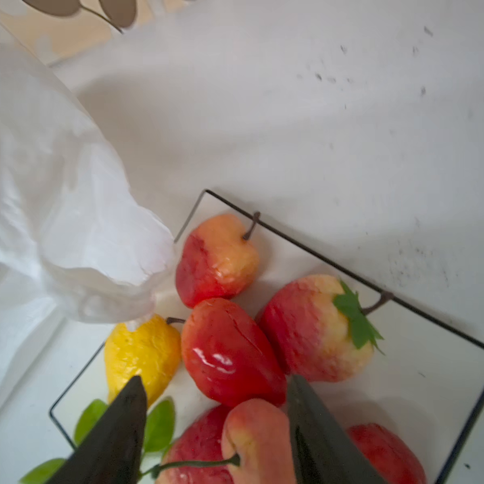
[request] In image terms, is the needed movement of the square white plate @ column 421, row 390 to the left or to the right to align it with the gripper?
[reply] left
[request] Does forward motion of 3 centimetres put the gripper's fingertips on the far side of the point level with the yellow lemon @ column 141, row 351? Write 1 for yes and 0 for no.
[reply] 0
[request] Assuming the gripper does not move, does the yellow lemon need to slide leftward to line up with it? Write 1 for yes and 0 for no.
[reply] 0
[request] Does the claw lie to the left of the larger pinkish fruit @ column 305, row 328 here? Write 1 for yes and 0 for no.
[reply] 1
